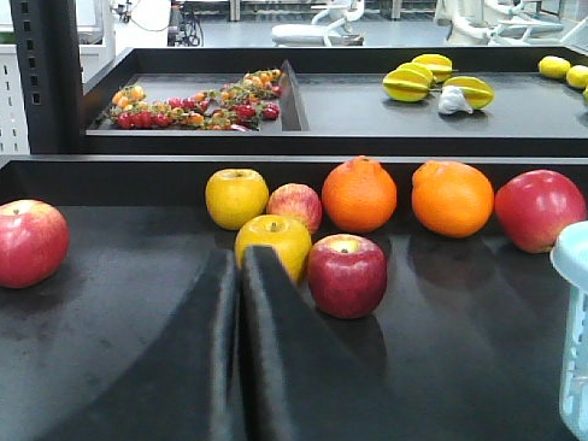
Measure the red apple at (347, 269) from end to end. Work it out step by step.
Physical size ≈ 8.3 cm
Edge pixels: (347, 234), (347, 318)
Apparent size = 318 - 234 = 84 px
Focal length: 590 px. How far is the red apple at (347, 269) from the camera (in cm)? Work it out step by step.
Distance = focal length × physical size / apparent size = 590 × 8.3 / 84 = 58.3 cm
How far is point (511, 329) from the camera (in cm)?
57.6
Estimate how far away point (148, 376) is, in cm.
7.3
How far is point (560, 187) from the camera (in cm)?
67.8
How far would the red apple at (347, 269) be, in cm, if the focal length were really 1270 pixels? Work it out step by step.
Distance = focal length × physical size / apparent size = 1270 × 8.3 / 84 = 125.5 cm
